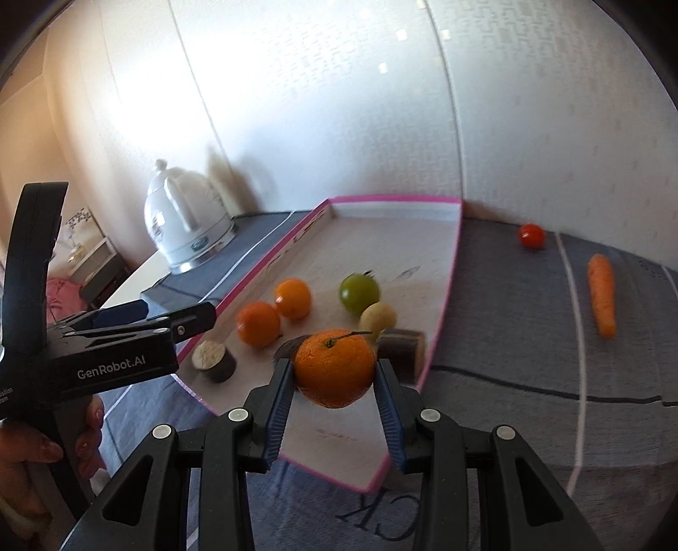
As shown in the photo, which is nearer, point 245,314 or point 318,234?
point 245,314

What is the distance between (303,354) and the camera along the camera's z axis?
11.5 centimetres

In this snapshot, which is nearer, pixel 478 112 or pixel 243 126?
pixel 478 112

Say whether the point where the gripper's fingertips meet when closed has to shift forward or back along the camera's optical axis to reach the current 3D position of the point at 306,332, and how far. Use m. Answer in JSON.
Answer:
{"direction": "forward", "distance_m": 0.087}

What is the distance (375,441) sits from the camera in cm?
13.7

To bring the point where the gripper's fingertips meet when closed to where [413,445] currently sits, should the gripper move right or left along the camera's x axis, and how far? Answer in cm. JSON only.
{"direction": "right", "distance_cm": 2.3}

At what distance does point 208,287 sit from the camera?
32.5cm

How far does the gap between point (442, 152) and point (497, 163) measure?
6.4cm

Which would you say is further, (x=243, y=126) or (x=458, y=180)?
(x=243, y=126)

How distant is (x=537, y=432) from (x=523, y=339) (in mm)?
72

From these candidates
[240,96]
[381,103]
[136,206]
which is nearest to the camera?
[381,103]

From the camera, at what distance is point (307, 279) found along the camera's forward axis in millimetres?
271

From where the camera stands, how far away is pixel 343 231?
327mm

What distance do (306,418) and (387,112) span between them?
30.9 cm

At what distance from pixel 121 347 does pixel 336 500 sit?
0.443ft

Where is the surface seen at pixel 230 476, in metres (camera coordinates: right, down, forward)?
(-0.026, 0.046, 0.051)

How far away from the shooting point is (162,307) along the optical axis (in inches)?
12.11

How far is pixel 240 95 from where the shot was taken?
0.295m

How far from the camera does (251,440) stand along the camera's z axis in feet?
0.226

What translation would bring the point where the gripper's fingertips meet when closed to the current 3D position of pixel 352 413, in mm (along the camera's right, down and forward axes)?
(11, 38, 25)

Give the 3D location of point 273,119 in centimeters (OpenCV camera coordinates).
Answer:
(-8.6, -25.6, 30.8)

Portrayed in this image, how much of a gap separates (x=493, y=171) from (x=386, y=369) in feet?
0.838

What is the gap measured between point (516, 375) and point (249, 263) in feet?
1.051

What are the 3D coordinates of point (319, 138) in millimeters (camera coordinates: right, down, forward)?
(-18, -211, 304)

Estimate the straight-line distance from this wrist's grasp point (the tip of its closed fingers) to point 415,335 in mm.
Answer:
51

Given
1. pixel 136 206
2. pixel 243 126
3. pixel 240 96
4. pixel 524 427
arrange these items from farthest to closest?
pixel 136 206, pixel 243 126, pixel 240 96, pixel 524 427

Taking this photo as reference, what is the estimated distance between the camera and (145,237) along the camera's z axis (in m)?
0.945
